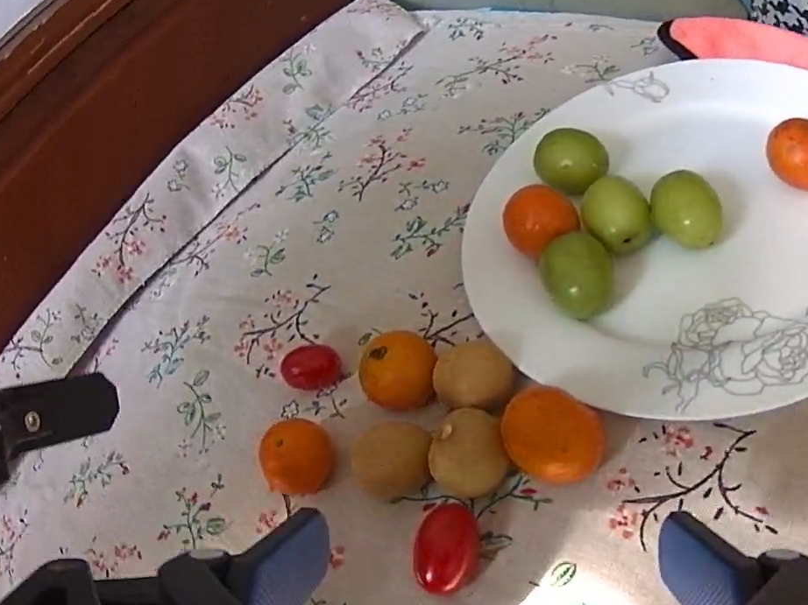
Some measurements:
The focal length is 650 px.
The vertical direction in the picture that takes the red cherry tomato at (448,535) to the green fruit at (575,266) is up.
Centring the green fruit at (575,266) horizontally in the photo means moving it to the left.
direction to move the green fruit at (575,266) to reach the red cherry tomato at (448,535), left or right: left
